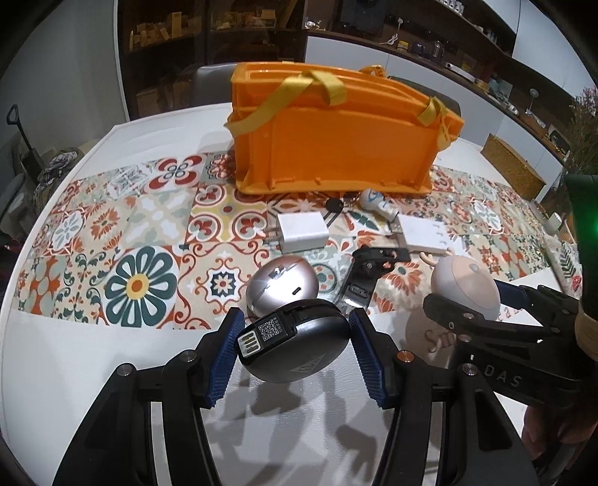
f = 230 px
i need the depth for the small figurine seen at (x=376, y=204)
Options: 6.1 inches | 10.5 inches
Answer: 10.5 inches
From the white charger block seen at (x=303, y=233), how far is the silver egg-shaped case seen at (x=280, y=286)?
Options: 5.5 inches | 11.9 inches | 2.6 inches | 1.2 inches
Answer: 2.6 inches
Could you tell me how far apart the black key fob seen at (x=335, y=205) and the orange crate seen at (x=336, y=150) really are?
Options: 5.4 inches | 1.3 inches | 2.7 inches
Answer: 2.7 inches
